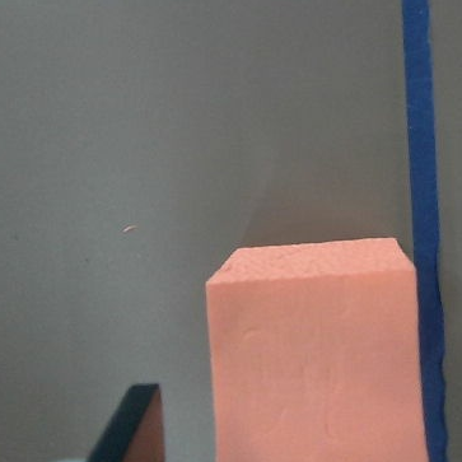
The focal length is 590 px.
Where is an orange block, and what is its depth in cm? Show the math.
Position in the image: (315, 320)
Opposite edges: (212, 372), (418, 360)
Apparent span = sqrt((418 - 212)^2 + (372 - 360)^2) = 206 px
Physical span ≈ 5.8 cm
Depth = focal length * physical span / apparent span = 590 * 5.8 / 206 = 16.6 cm
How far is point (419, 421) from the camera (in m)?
0.164
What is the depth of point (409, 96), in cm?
21.8
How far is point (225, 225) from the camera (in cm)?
22.4
